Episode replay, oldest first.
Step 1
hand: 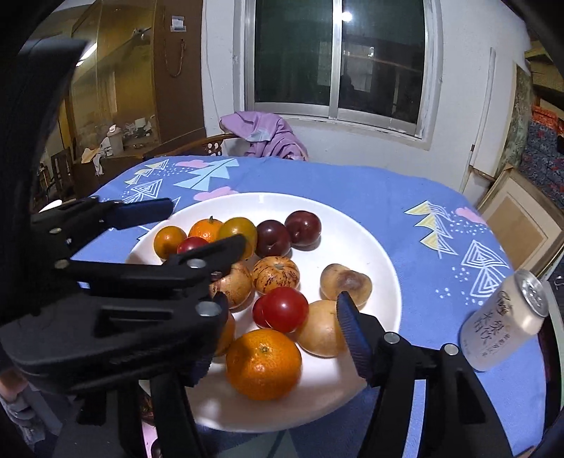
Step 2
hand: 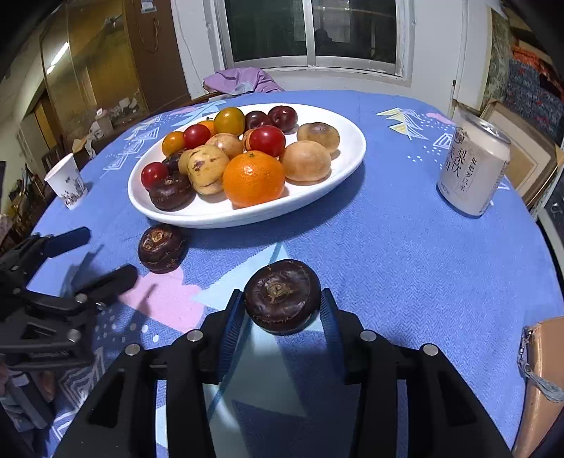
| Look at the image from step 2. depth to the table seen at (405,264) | 137 millimetres. |
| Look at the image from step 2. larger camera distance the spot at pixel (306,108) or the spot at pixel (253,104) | The spot at pixel (253,104). |
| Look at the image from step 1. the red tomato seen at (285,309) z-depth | 128 millimetres. |
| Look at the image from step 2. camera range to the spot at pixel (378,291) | 127 millimetres. |
